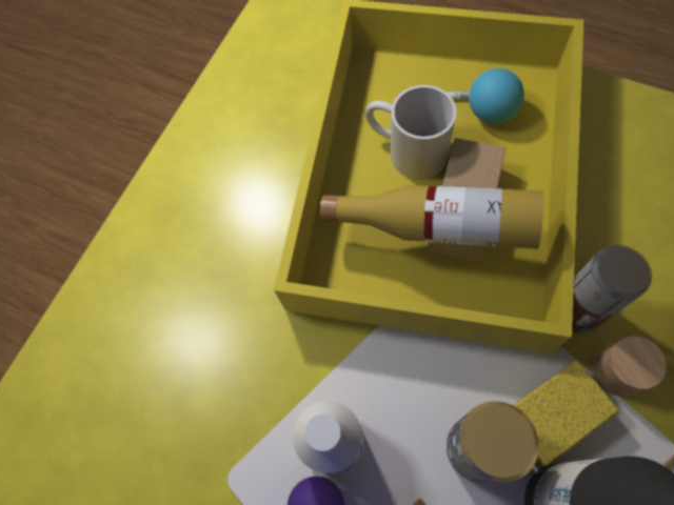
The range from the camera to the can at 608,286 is 51.2 centimetres.
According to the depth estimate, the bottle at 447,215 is 57.9 centimetres from the camera.
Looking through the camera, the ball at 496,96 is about 67.9 centimetres away.
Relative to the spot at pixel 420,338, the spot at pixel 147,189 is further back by 10.1 centimetres.
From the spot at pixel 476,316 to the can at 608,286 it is 12.4 centimetres.
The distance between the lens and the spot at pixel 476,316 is 56.9 centimetres.
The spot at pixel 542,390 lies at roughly 57.5 centimetres from the camera.
